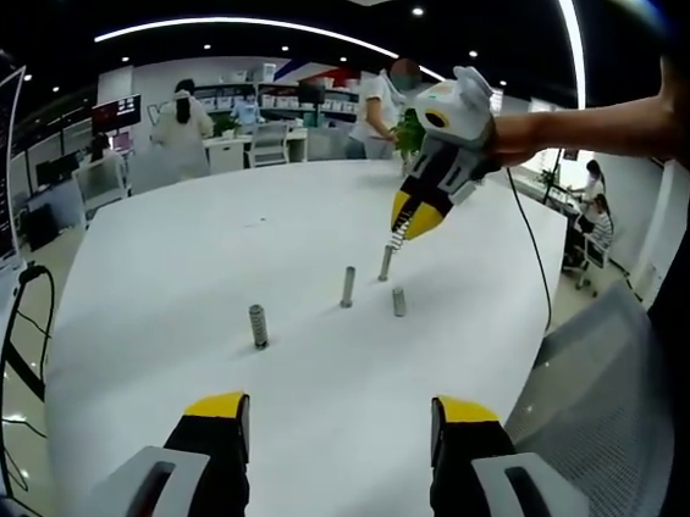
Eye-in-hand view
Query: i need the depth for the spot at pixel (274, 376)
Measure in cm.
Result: 23.8
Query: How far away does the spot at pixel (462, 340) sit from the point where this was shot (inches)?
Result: 12.0
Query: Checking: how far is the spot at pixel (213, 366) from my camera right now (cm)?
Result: 23.5
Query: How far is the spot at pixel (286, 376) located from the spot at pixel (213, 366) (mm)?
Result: 83
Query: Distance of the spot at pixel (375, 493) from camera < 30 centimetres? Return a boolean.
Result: true
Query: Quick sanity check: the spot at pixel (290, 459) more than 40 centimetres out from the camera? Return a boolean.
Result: false
